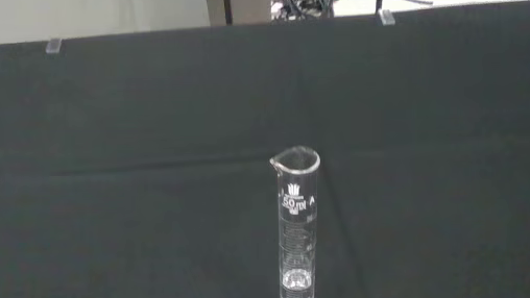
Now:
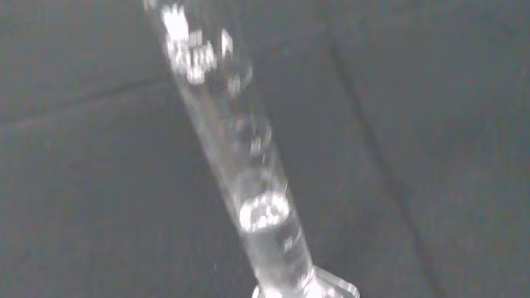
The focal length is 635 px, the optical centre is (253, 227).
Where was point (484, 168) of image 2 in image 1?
[414, 269]
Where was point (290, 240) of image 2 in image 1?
[309, 297]
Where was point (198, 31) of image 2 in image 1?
[303, 195]
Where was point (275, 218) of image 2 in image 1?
[305, 283]
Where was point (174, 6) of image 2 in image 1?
[296, 184]
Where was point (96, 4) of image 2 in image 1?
[145, 86]
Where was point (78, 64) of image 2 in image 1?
[133, 134]
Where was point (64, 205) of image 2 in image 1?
[129, 243]
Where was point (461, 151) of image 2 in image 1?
[401, 255]
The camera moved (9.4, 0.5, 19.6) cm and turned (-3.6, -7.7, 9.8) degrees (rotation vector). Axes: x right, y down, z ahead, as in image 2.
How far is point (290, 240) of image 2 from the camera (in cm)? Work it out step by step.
Match in image 1: (309, 297)
Lens distortion: small
With the camera's turn undone = (309, 297) rotated by (3.6, 7.7, -9.8) degrees = (404, 240)
Shift in x = 404 - 290 = 114 px
Pixels from centre = 404 - 253 = 151 px
Depth = (focal length · move right - pixels from centre · move ahead) / shift = (635 · 9.4 - 151 · 19.6) / 114 = (5969 - 2959.6) / 114 = 3009.4 / 114 = 26.4 cm
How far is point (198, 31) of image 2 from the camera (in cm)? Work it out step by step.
Match in image 1: (303, 195)
Lens distortion: small
With the camera's turn undone = (303, 195) rotated by (3.6, 7.7, -9.8) degrees = (381, 138)
Shift in x = 381 - 198 = 183 px
Pixels from centre = 381 - 253 = 128 px
Depth = (focal length · move right - pixels from centre · move ahead) / shift = (635 · 9.4 - 128 · 19.6) / 183 = (5969 - 2508.8) / 183 = 3460.2 / 183 = 18.9 cm
